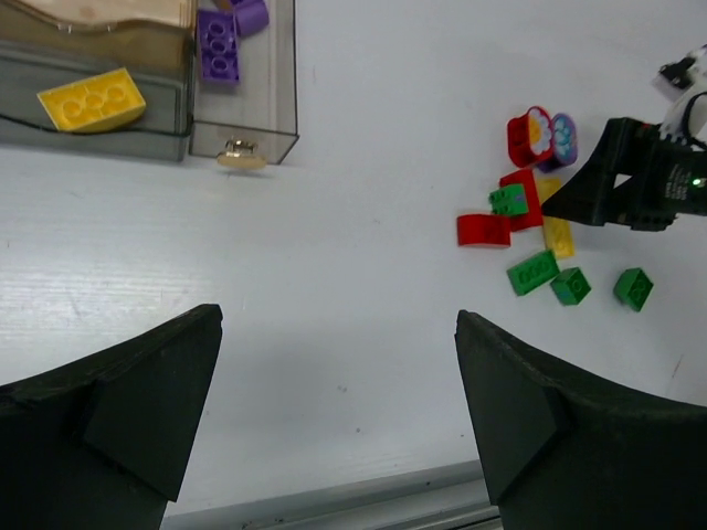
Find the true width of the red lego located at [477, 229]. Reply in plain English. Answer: The red lego located at [477, 229] measures 3.2 centimetres across.
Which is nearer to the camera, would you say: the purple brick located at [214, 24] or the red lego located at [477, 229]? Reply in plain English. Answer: In the comparison between the purple brick located at [214, 24] and the red lego located at [477, 229], the closer to the camera is the purple brick.
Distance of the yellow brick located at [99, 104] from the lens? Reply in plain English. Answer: The yellow brick located at [99, 104] is at a depth of 32.0 centimetres.
